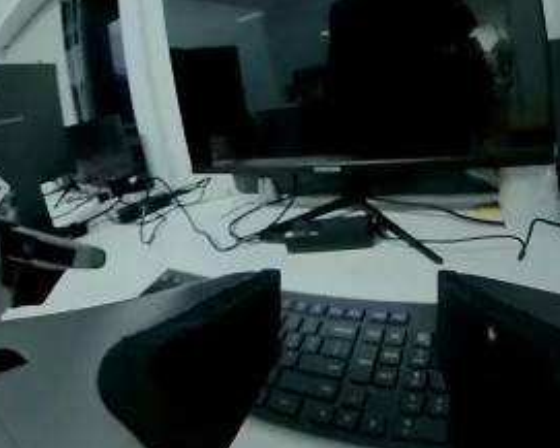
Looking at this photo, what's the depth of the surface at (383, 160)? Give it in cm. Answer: The surface at (383, 160) sits about 39.9cm away.
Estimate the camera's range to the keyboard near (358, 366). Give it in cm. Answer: I'd estimate 25.6cm.
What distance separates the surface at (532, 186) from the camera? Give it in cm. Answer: The camera is 31.3cm from the surface at (532, 186).
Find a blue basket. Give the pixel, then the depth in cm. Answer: I don't see any blue basket in this image.
